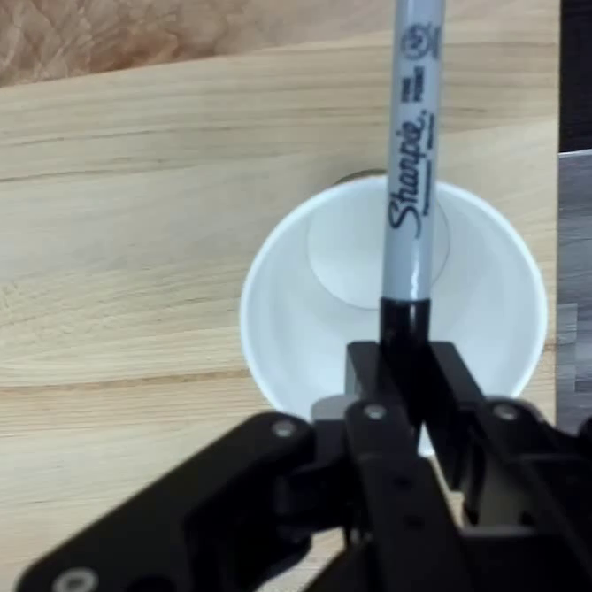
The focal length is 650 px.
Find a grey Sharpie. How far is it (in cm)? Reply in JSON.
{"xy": [411, 159], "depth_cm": 15.4}
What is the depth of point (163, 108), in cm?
27.6
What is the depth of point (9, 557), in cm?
37.7
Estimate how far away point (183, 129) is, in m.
0.279
